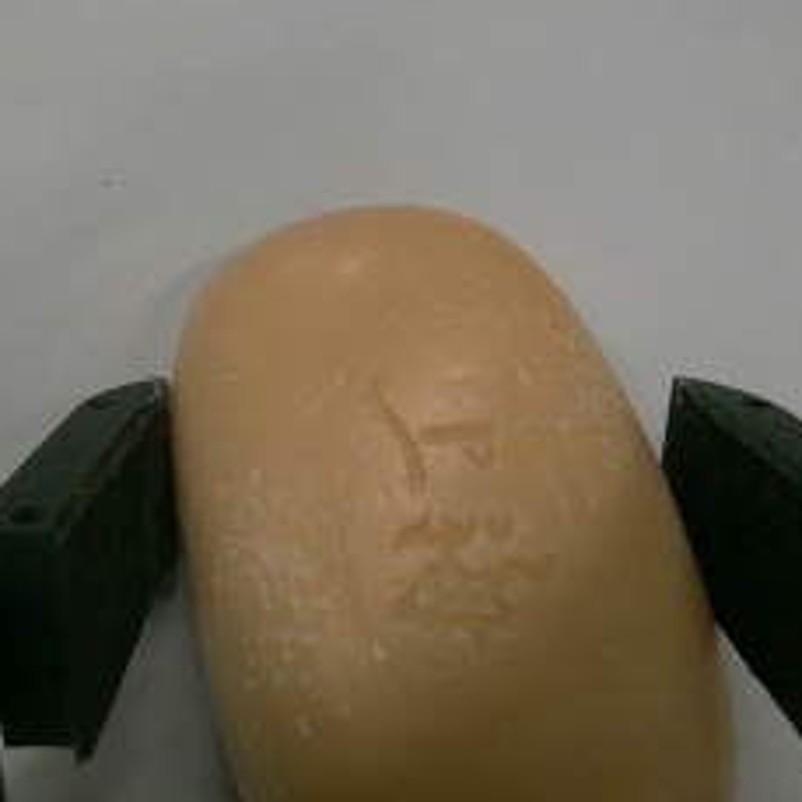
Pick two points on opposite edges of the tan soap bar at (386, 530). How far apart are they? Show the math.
Actual size: about 5.0 cm
Opposite edges: (186, 562), (663, 486)
Apparent size = sqrt((663 - 186)^2 + (562 - 486)^2) = 483 px
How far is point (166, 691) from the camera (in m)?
0.098
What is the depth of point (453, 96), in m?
0.140
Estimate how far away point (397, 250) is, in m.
0.088
